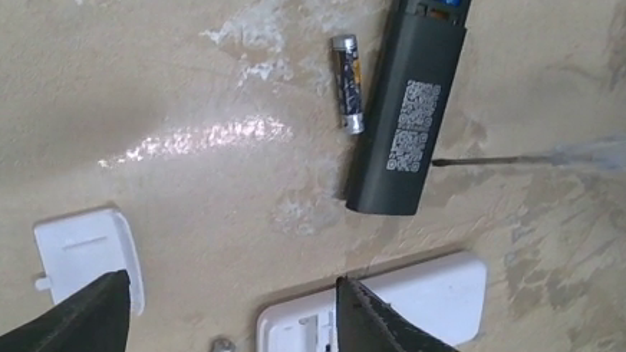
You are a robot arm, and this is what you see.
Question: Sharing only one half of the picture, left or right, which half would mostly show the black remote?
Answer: right

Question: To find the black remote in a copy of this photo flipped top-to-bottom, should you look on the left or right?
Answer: right

